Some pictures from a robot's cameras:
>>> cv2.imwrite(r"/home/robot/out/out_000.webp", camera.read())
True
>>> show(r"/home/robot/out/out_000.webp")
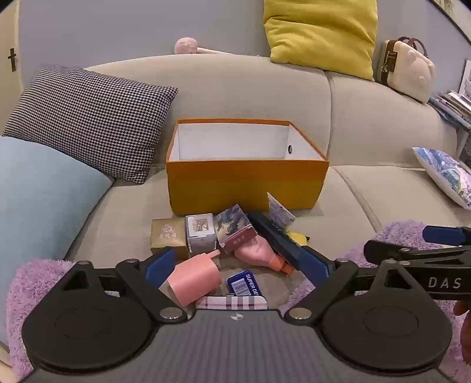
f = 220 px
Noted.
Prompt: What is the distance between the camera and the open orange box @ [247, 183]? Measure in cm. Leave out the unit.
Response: 37.7

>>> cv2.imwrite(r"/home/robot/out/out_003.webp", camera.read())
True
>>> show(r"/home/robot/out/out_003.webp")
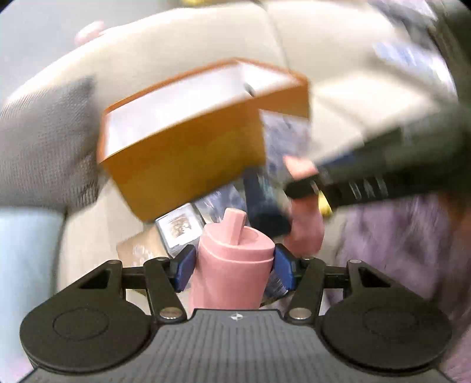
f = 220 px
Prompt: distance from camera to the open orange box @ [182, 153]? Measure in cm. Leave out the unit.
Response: 24.8

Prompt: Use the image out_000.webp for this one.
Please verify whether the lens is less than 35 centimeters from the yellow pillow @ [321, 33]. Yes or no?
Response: no

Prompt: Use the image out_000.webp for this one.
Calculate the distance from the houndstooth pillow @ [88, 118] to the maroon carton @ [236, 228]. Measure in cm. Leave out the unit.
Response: 40.1

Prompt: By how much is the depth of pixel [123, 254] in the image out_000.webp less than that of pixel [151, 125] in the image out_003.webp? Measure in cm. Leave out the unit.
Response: 6.1

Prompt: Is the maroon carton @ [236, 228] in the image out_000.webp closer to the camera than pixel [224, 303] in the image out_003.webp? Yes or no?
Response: no

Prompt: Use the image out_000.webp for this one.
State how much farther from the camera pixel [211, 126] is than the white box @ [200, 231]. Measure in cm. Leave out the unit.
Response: 16.6

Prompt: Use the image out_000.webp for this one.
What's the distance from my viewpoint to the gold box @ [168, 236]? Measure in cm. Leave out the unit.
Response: 32.3

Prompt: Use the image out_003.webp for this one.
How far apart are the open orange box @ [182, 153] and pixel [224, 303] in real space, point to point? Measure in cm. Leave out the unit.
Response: 17.8

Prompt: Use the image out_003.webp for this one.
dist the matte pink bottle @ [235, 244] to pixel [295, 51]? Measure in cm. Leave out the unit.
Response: 57.1

